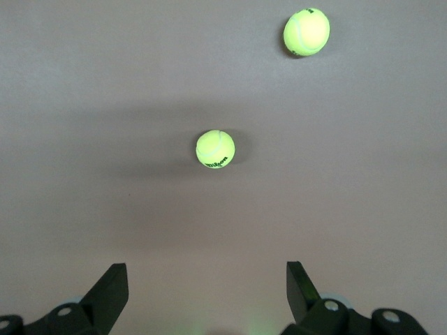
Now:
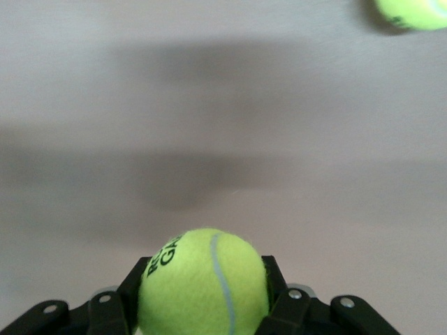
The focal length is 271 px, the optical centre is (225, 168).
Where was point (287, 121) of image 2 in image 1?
[254, 101]
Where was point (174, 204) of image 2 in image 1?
[193, 156]
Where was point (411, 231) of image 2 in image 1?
[323, 157]
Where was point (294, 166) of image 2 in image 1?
[259, 126]
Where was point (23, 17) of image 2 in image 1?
[111, 53]
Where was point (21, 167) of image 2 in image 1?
[91, 143]
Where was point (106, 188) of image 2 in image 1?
[149, 151]
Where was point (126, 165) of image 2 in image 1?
[163, 134]
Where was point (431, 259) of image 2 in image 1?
[336, 173]
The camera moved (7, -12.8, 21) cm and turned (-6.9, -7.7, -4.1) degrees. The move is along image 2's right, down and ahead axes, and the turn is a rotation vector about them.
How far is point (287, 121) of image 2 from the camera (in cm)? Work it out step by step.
Same point in image 1: (254, 101)
Lens distortion: small
With the camera's turn undone = (254, 101) rotated by (6.9, 7.7, 4.1) degrees = (300, 67)
Disparity in y = 67 − 121 = -54 px
Pixels from centre = 67 − 168 = -101 px
Depth = (focal length × move down − pixels from centre × move ahead) / disparity = (271 × (-12.8) − (-101) × 21) / (-54) = (-3468.8 − (-2121)) / (-54) = -1347.8 / (-54) = 25.0 cm
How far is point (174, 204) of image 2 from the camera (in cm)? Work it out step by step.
Same point in image 1: (193, 156)
Lens distortion: small
With the camera's turn undone = (193, 156) rotated by (6.9, 7.7, 4.1) degrees = (232, 122)
Disparity in y = 122 − 204 = -82 px
Pixels from centre = 122 − 168 = -46 px
Depth = (focal length × move down − pixels from centre × move ahead) / disparity = (271 × (-12.8) − (-46) × 21) / (-82) = (-3468.8 − (-966)) / (-82) = -2502.8 / (-82) = 30.5 cm
